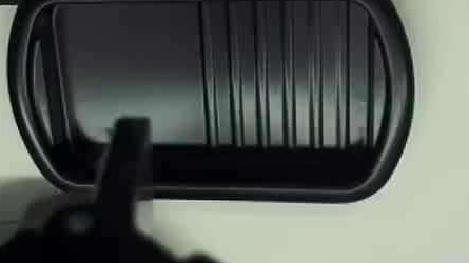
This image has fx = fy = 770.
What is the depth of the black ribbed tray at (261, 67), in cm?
50.0
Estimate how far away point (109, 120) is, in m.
0.54
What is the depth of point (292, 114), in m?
0.51
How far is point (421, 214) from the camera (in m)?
0.53
